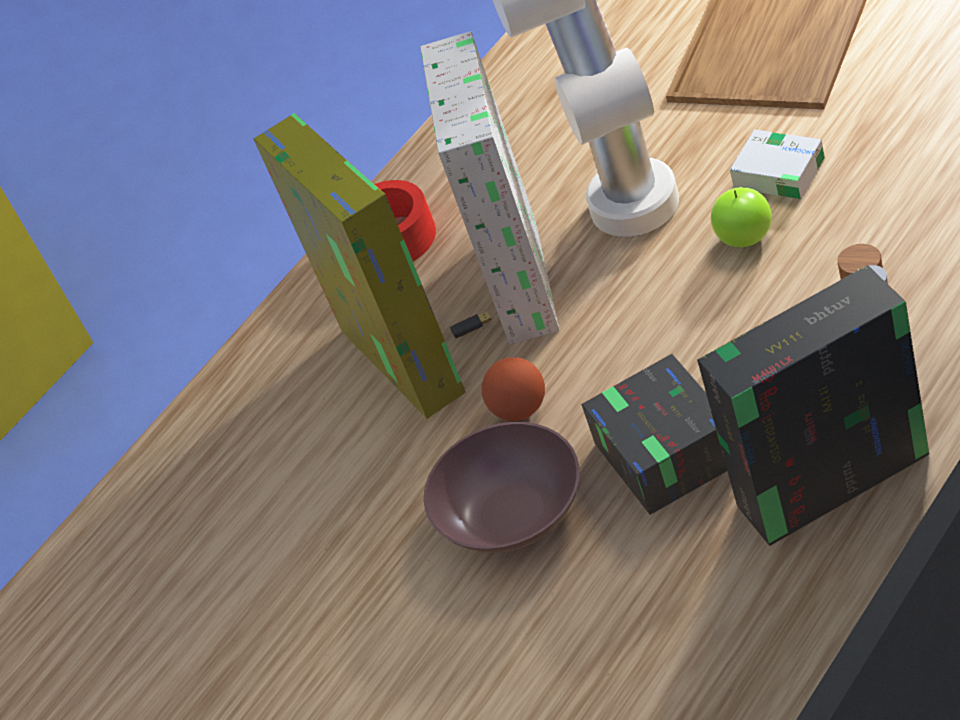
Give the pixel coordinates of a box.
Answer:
[361, 263]

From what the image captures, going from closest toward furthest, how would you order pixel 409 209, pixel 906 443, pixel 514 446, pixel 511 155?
1. pixel 906 443
2. pixel 514 446
3. pixel 511 155
4. pixel 409 209

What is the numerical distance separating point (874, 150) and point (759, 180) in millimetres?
136

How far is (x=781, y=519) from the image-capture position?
70.67 inches

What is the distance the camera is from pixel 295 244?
3442 mm

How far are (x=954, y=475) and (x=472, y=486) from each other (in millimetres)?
680

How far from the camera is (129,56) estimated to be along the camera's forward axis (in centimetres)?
400.4

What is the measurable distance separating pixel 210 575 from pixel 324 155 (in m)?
0.45

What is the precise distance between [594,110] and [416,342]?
316mm

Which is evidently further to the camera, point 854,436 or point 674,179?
point 674,179

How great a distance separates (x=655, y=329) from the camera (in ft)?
6.71

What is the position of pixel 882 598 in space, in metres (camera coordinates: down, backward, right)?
(0.164, -1.313, 0.277)

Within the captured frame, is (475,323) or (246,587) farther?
(475,323)

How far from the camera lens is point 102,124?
3861 mm

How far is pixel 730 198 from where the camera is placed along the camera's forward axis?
206.5 centimetres

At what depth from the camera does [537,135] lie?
7.617ft

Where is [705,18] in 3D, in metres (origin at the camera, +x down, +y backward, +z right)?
(-0.425, -2.373, 0.280)

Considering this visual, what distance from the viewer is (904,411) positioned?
5.835 feet
